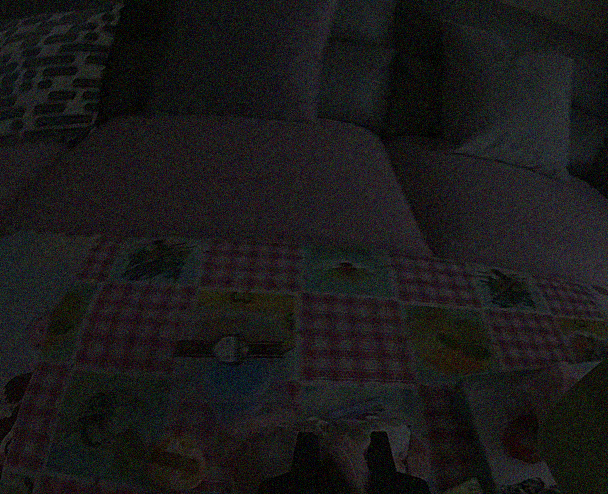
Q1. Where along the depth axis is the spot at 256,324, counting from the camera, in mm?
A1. 437 mm.

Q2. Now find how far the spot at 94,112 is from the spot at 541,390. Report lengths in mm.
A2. 1109 mm.

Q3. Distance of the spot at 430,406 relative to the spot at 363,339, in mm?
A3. 107 mm.

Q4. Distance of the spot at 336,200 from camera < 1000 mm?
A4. Yep.

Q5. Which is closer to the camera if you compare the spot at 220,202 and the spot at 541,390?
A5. The spot at 541,390.

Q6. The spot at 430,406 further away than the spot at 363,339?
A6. Nope.

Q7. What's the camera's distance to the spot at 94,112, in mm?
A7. 918 mm.

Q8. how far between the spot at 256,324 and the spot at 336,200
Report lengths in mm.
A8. 304 mm.

